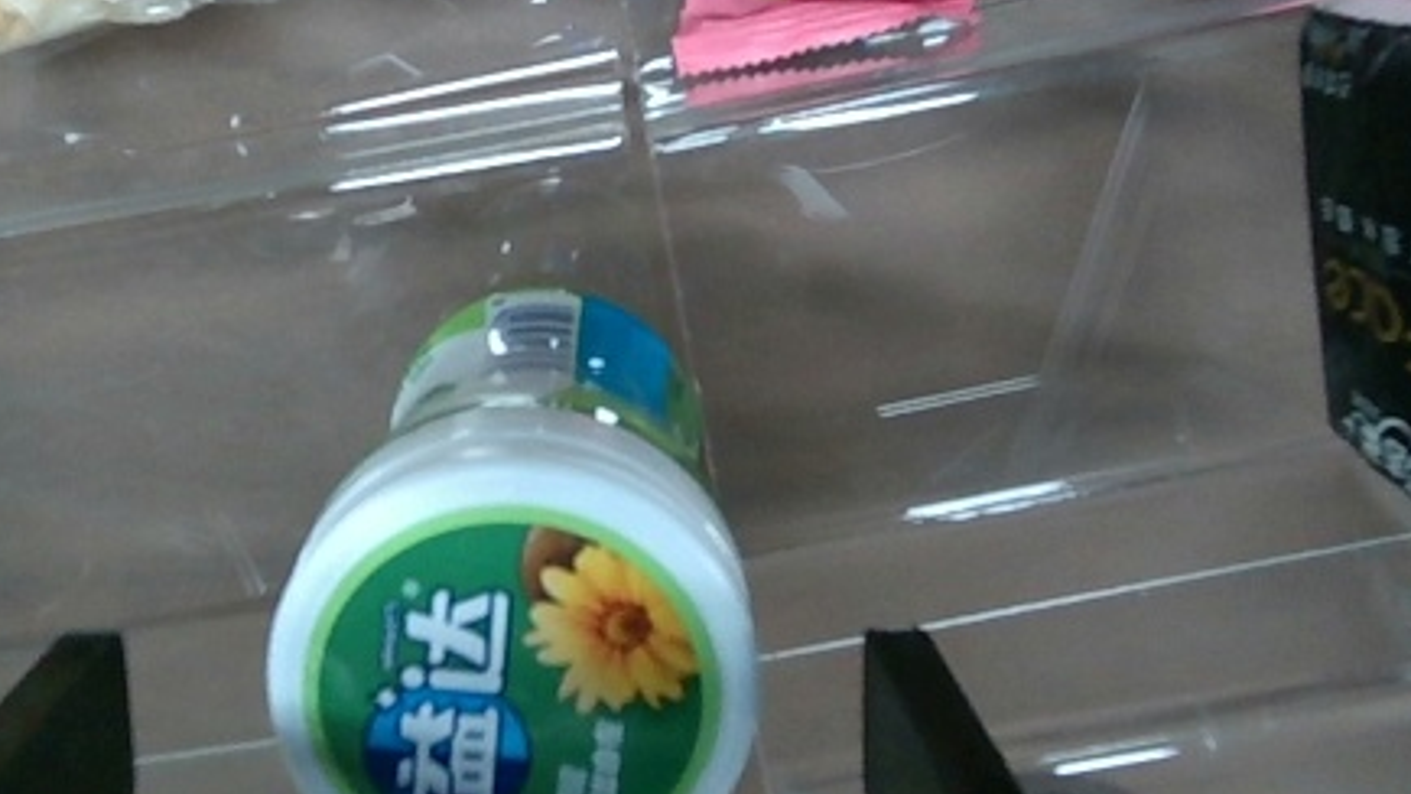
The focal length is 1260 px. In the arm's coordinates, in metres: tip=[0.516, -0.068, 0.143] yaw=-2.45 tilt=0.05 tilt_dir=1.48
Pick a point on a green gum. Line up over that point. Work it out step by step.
Green gum: at (518, 658)
Going straight down, the gripper lands at: (508, 644)
Gap right in the image ≈ 0.003 m
Gap up in the image ≈ 0.008 m
Image right, in the arm's axes = (cos(yaw), sin(yaw)) = (cos(-2.45), sin(-2.45)) = (-0.770, -0.638)
Image up, in the arm's axes = (-sin(yaw), cos(yaw)) = (0.638, -0.770)
Move = gap right * image right + gap up * image up = 0.003 * (-0.770, -0.638) + 0.008 * (0.638, -0.770) = (0.003, -0.008) m
Goal = tip + move = (0.516, -0.068) + (0.003, -0.008) = (0.519, -0.076) m
Length of the move = sqrt(0.003^2 + (-0.008)^2) = 0.009 m
Lined up before moving (within 0.02 m)? 0.009 < 0.02, so yes
